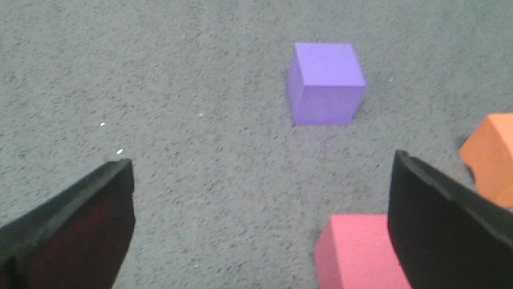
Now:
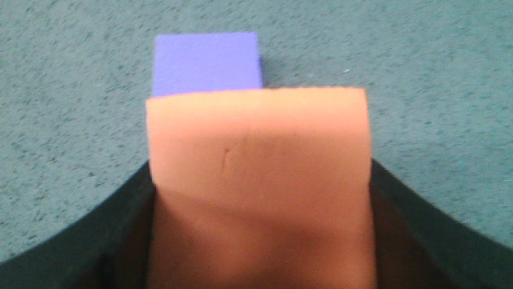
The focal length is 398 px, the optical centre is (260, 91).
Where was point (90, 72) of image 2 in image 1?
[231, 74]
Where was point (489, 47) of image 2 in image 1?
[475, 70]
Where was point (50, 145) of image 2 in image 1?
[217, 112]
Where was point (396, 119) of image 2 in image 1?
[427, 105]
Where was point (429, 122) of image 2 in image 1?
[447, 108]
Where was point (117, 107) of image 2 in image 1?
[253, 93]
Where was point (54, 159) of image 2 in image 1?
[221, 119]
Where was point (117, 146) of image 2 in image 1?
[259, 114]
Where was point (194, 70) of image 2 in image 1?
[321, 60]
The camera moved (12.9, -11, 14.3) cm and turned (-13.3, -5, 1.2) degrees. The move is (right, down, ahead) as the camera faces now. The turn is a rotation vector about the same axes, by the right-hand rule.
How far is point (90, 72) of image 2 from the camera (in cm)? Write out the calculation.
In image 1: (231, 74)
Lens distortion: small
Corrected for the turn = (231, 74) rotated by (13.3, 5, -1.2) degrees = (264, -21)
Disparity in x = 264 − 90 = 174 px
Pixels from centre = 264 − 260 = 4 px
Depth = (focal length × move right − pixels from centre × move ahead) ÷ disparity = (398 × 12.9 − 4 × 14.3) ÷ 174 = (5134.2 − 57.2) ÷ 174 = 5077 ÷ 174 = 29.2 cm
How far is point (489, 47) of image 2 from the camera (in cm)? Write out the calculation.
In image 1: (475, 70)
Lens distortion: small
Corrected for the turn = (475, 70) rotated by (13.3, 5, -1.2) degrees = (532, -35)
Disparity in y = -35 − 47 = -82 px
Pixels from centre = -35 − 91 = -126 px
Depth = (focal length × move down − pixels from centre × move ahead) ÷ disparity = (398 × (-11) − (-126) × 14.3) ÷ (-82) = (-4378 − (-1801.8)) ÷ (-82) = -2576.2 ÷ (-82) = 31.4 cm
